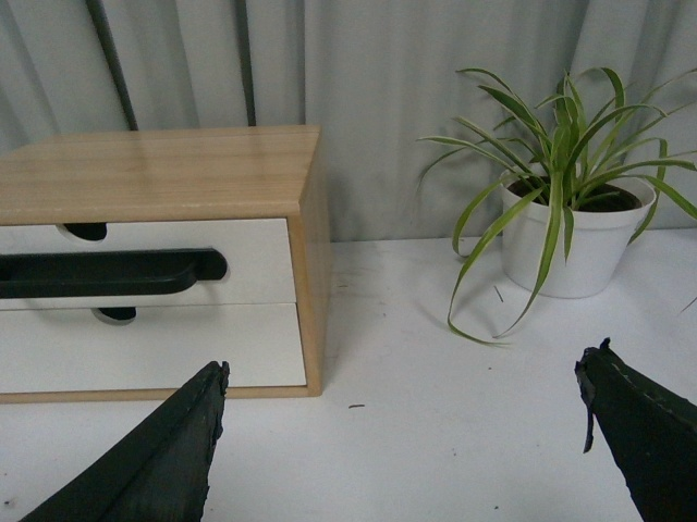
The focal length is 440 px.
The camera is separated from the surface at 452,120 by six hundred ten millimetres.
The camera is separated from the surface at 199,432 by eighty-seven millimetres.
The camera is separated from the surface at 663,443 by seventy-eight millimetres.
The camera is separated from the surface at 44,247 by three hundred forty-six millimetres.
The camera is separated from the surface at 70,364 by four hundred fourteen millimetres.
